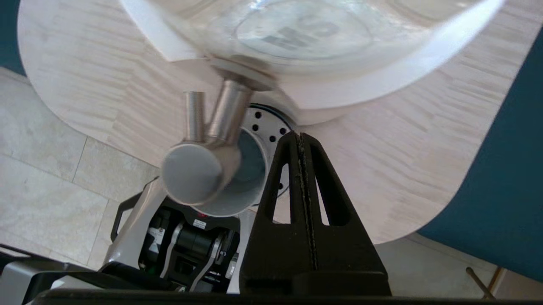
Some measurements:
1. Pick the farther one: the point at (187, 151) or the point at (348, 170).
the point at (348, 170)
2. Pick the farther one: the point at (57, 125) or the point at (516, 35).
the point at (57, 125)
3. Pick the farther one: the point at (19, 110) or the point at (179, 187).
the point at (19, 110)
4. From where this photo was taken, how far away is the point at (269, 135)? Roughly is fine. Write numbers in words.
thirty-two centimetres
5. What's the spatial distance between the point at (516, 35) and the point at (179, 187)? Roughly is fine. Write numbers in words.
forty-one centimetres
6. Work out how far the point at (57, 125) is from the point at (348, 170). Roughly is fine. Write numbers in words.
one hundred fifty-five centimetres
